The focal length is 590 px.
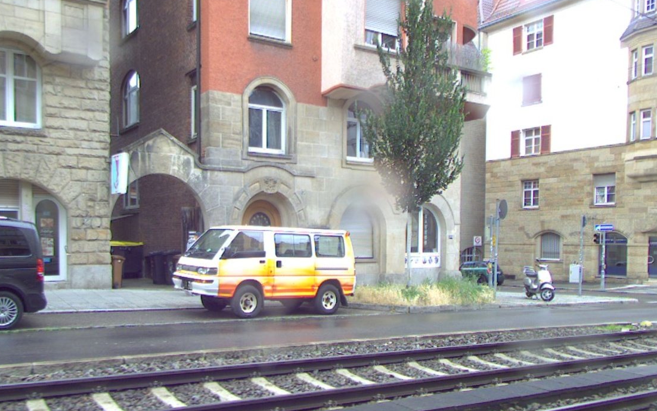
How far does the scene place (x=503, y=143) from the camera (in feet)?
137

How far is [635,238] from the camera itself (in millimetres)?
34752

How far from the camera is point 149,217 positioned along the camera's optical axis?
20732 millimetres

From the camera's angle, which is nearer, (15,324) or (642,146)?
(15,324)

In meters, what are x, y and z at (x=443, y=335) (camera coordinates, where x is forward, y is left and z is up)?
(10.21, -1.94, -2.15)

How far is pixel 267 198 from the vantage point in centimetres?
1901

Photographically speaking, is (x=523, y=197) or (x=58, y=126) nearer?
(x=58, y=126)

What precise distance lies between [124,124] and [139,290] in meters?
9.92

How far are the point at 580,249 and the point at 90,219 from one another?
30686 mm

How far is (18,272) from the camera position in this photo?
9.57 metres

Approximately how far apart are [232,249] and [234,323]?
1.53 metres

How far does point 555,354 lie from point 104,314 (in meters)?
8.37

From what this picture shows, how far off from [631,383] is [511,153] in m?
34.8

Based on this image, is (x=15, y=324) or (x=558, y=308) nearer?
(x=15, y=324)

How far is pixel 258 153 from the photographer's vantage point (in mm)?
18235

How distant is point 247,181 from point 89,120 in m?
5.00

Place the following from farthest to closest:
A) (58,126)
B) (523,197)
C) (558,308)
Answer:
(523,197) → (558,308) → (58,126)

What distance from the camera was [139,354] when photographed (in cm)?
701

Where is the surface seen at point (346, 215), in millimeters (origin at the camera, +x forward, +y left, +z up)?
(20904, -593, -346)

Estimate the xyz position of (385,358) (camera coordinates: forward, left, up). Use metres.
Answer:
(8.48, -0.80, -2.12)

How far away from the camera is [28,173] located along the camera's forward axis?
1400 centimetres

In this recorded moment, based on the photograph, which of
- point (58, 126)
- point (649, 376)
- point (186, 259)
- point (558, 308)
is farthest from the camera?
point (558, 308)

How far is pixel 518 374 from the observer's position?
775 cm
